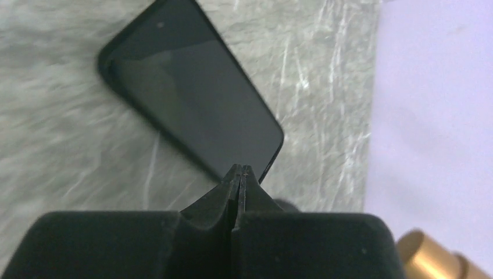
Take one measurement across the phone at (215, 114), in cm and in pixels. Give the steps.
Actual size ≈ 14.9 cm
Opposite edges: (132, 21), (267, 171)
Size in the image = √((267 - 132)² + (171 - 21)²) = 202 px
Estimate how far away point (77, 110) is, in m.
0.129
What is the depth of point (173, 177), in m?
0.173
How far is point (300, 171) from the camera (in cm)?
28.9
